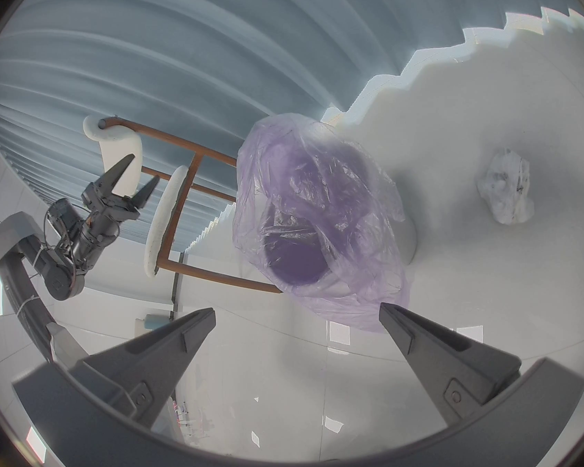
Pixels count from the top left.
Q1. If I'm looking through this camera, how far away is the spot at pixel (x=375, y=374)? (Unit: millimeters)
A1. 299 mm.

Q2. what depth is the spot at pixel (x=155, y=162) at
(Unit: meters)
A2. 0.783 m.

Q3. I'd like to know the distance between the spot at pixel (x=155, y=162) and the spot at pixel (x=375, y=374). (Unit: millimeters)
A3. 1233 mm.

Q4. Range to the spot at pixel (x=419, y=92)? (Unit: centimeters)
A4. 34.1 cm.

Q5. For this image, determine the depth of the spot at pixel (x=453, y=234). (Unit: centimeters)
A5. 26.1 cm.

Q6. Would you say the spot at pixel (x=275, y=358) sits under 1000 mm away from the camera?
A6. Yes.

